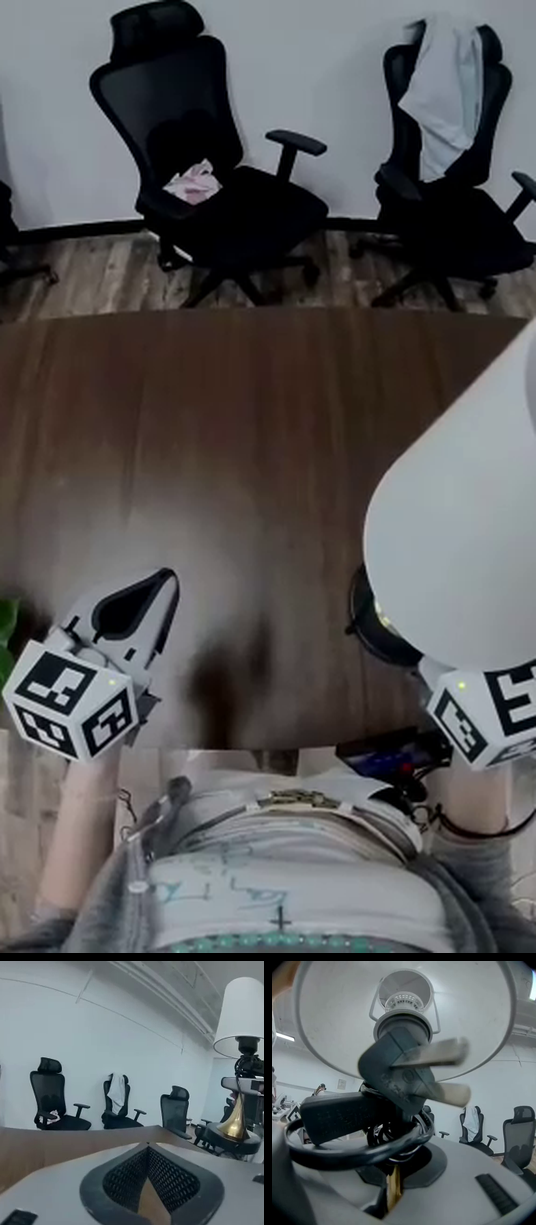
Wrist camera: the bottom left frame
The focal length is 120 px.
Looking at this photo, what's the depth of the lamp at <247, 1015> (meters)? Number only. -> 0.128
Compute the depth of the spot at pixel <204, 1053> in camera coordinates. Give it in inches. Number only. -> 126.1
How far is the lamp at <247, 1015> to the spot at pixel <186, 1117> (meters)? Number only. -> 1.535
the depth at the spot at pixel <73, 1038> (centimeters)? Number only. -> 154.0
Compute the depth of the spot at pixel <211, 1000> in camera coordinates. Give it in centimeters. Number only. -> 210.4
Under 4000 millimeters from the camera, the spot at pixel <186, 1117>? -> Yes.
